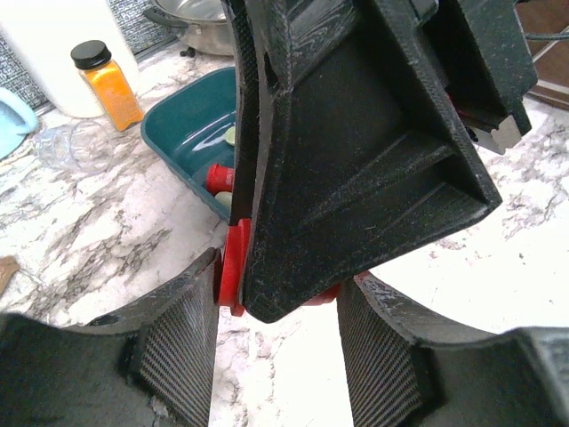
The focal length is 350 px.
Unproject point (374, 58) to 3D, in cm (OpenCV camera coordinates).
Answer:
(2.1, -3.6, 7.9)

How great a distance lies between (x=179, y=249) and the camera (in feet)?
1.194

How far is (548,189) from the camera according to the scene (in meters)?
0.375

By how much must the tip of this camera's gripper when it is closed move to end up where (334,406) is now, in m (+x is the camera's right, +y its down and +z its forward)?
(0.046, 0.133, 0.122)

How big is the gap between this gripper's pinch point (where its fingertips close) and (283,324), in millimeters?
181

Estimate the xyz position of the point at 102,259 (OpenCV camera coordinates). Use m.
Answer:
(-0.191, 0.047, 0.364)

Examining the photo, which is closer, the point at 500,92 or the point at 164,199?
the point at 500,92

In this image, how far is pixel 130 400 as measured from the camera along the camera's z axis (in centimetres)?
6.1

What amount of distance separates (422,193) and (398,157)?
1.8cm

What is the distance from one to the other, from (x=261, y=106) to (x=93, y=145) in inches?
18.06

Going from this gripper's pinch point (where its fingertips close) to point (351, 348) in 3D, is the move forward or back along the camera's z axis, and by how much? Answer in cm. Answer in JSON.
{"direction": "back", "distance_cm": 4.4}

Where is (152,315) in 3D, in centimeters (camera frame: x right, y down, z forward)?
(-3.0, 2.3, 7.9)

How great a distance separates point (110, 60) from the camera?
41.8 centimetres

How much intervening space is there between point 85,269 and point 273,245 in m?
0.331

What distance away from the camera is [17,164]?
17.91 inches

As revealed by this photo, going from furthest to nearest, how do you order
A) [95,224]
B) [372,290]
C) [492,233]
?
[95,224]
[492,233]
[372,290]

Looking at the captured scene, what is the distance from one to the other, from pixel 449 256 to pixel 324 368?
0.534 ft

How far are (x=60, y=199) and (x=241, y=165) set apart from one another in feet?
1.245

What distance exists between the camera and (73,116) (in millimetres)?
495

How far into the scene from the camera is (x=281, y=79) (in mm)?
72

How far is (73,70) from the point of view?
1.426 feet

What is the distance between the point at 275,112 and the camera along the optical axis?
0.251 ft

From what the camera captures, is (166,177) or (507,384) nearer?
(507,384)

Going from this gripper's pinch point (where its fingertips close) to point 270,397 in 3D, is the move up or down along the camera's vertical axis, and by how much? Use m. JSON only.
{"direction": "down", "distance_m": 0.129}

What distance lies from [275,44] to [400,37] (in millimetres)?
24

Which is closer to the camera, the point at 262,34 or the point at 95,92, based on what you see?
the point at 262,34

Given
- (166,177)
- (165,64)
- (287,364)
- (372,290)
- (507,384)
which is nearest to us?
(507,384)
